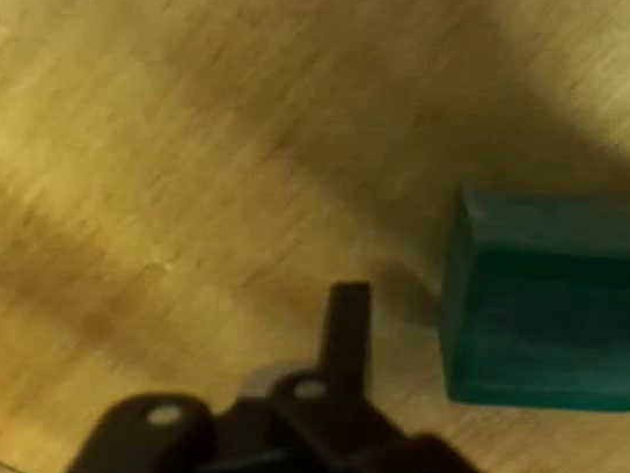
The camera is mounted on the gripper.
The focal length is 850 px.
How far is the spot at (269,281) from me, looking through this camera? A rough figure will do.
Roughly 0.18 metres from the viewpoint.

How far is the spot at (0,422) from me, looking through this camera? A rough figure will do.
Roughly 0.20 metres from the viewpoint.

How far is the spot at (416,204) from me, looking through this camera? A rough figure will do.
Roughly 0.17 metres from the viewpoint.

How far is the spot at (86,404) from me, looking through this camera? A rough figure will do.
Roughly 0.20 metres from the viewpoint.

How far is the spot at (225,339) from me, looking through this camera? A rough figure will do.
Roughly 0.19 metres from the viewpoint.

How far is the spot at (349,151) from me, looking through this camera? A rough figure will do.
Roughly 0.17 metres from the viewpoint.

